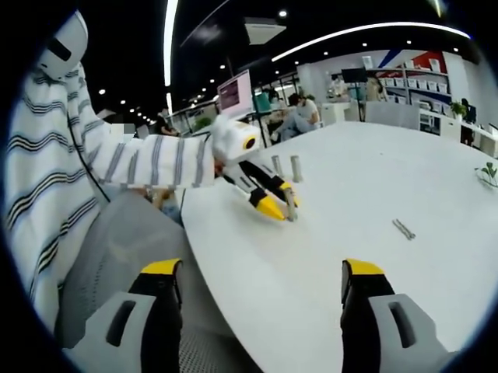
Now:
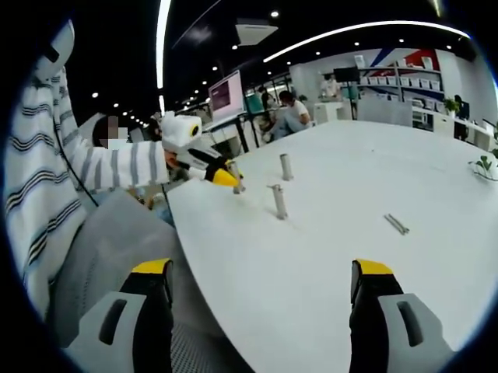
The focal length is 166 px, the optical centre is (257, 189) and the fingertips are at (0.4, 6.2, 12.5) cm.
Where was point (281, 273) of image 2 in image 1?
[290, 276]
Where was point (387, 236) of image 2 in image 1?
[393, 241]
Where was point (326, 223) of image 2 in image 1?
[335, 227]
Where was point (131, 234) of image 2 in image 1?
[140, 232]
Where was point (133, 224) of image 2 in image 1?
[142, 222]
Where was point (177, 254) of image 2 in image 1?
[186, 254]
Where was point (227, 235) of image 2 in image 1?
[237, 237]
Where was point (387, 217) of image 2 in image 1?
[394, 223]
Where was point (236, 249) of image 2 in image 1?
[246, 252]
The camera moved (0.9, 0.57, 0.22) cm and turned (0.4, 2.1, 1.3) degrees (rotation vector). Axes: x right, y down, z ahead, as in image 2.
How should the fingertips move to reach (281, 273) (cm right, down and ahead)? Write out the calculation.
In image 1: (290, 276)
Lens distortion: too large to triangulate
Estimated depth ≈ 19.0 cm
Right of the camera ≈ 3.1 cm
Down from the camera ≈ 10.6 cm
Offset = (right, down, depth) - fingertips = (3.1, 10.6, 19.0) - (0.4, 6.2, 12.5) = (2.7, 4.4, 6.5) cm
If I closed now, would that point be between the fingertips? no
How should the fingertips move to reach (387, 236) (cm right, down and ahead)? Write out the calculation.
In image 1: (393, 241)
Lens distortion: too large to triangulate
Estimated depth ≈ 17.9 cm
Right of the camera ≈ 18.9 cm
Down from the camera ≈ 6.7 cm
Offset = (right, down, depth) - fingertips = (18.9, 6.7, 17.9) - (0.4, 6.2, 12.5) = (18.5, 0.5, 5.4) cm
If I closed now, would that point be between the fingertips? no
